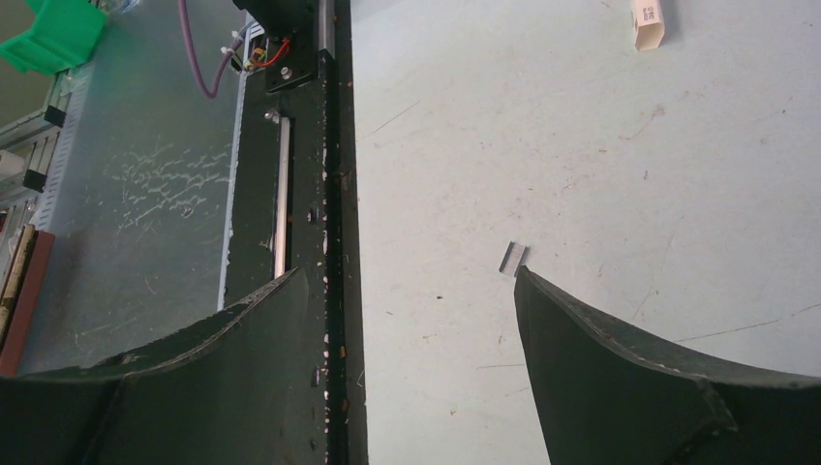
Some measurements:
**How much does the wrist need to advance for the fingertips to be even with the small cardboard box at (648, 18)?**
250 mm.

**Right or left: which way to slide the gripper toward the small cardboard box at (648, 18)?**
Right.

